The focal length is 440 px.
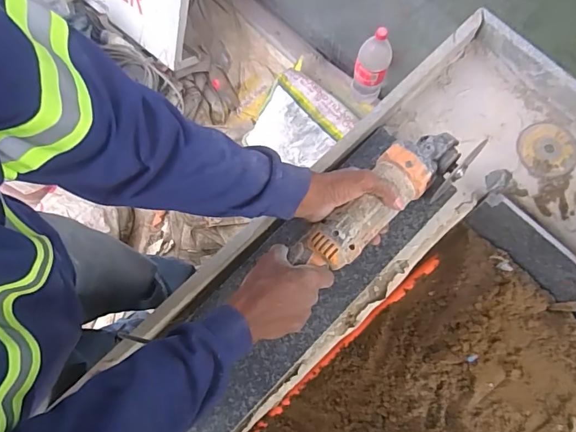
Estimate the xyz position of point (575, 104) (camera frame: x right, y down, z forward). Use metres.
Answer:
(0.430, -0.165, 0.668)

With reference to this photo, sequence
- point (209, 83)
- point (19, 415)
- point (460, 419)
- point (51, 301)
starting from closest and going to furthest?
point (19, 415) < point (51, 301) < point (460, 419) < point (209, 83)

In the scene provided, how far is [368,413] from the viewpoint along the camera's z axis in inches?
24.78

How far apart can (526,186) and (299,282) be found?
0.39 m

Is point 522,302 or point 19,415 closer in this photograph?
point 19,415

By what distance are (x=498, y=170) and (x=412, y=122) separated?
0.477ft

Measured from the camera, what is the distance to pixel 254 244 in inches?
24.15

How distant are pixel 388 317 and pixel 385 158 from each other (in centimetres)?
25.8

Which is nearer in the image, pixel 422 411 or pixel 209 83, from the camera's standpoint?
pixel 422 411

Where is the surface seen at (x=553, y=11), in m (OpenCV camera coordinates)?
(0.933, -0.714, 1.587)

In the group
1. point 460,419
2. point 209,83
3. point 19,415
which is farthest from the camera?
point 209,83

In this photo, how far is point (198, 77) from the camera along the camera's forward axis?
1.61 m

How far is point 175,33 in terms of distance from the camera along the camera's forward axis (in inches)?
59.15

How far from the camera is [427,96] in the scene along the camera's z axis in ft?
2.31

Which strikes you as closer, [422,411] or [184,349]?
[184,349]

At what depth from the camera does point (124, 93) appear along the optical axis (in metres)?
0.38

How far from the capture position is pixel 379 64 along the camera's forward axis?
1.24 meters

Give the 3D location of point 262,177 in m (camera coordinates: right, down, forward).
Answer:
(-0.028, -0.041, 0.478)

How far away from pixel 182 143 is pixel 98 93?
0.277 feet

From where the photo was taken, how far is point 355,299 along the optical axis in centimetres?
60.5

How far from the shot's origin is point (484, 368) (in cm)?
63.9

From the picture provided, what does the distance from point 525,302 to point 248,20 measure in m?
1.40

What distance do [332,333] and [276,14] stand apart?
54.33 inches
